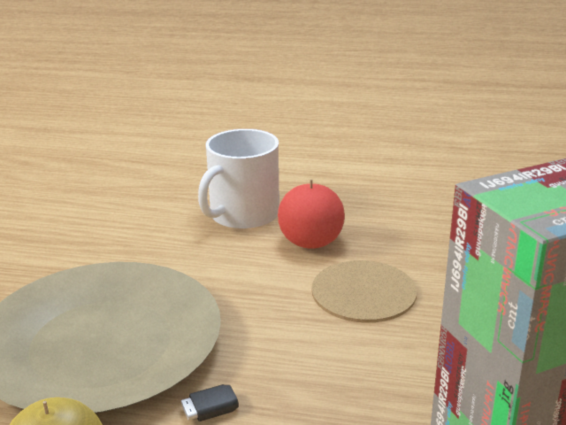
Operator: Where along the depth axis is the mug at pixel <241, 179>, counting from the camera, in inches? Just the number.
Robot: 33.8
Operator: Compared with the coaster at pixel <363, 291>, is the plug at pixel <210, 403> closer to the camera? Write 1 for yes and 0 for no.
Robot: 1
Operator: Can you tell me which is farther away, the point at <8, 310> or the point at <203, 189>?
Robot: point at <203, 189>
Operator: Could you estimate how far the plate at pixel <95, 336> is from the camera, in inches? Just the number.
Robot: 27.9
Operator: In this picture, how far from the camera is the point at <281, 212>, in inches? Just the number.
Robot: 32.5
